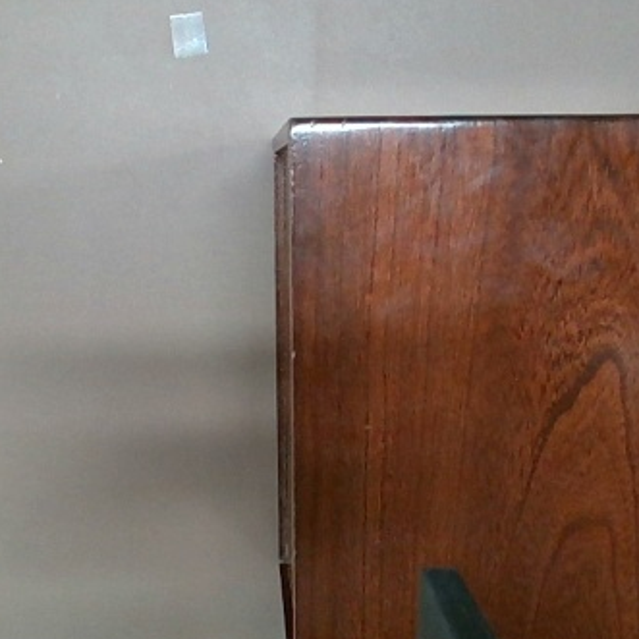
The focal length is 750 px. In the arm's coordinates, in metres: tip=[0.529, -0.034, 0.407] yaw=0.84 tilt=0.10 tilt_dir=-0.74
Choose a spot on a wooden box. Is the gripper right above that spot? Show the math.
Wooden box: pixel (553, 410)
Spot straight below the gripper: (233, 279)
Gap right in the picture ~ 0.162 m
Gap up in the picture ~ -0.036 m
Picture right, in the arm's axes = (cos(yaw), sin(yaw)) = (cos(0.84), sin(0.84)) = (0.667, 0.745)
Picture up, in the arm's axes = (-sin(yaw), cos(yaw)) = (-0.745, 0.667)
Move = gap right * picture right + gap up * picture up = 0.162 * (0.667, 0.745) + (-0.036) * (-0.745, 0.667) = (0.135, 0.097) m
Goal = tip + move = (0.529, -0.034) + (0.135, 0.097) = (0.664, 0.063) m
Length of the move = sqrt(0.135**2 + 0.097**2) = 0.166 m
Lined up (within 0.02 m)? 0.166 >= 0.02, so no
